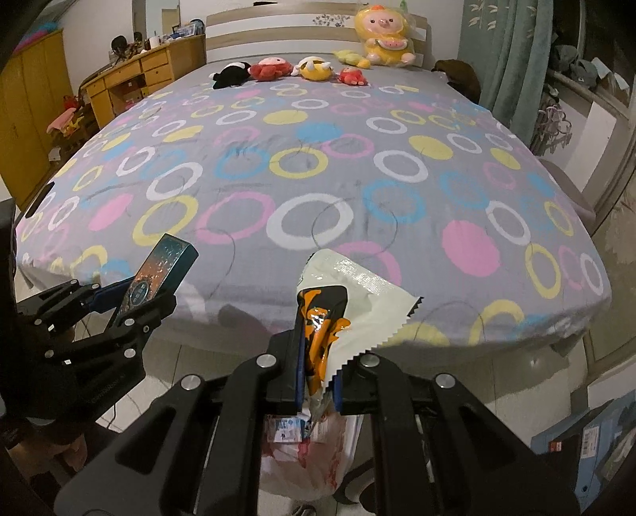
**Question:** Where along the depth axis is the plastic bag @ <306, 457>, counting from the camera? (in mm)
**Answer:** 434mm

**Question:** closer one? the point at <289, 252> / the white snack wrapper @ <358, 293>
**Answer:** the white snack wrapper @ <358, 293>

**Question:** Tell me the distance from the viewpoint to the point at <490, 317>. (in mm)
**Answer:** 238mm

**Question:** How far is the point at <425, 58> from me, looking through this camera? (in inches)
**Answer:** 52.4in

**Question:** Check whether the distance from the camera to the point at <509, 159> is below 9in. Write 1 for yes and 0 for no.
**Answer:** 0

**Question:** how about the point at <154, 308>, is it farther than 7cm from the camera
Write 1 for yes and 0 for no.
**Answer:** 1

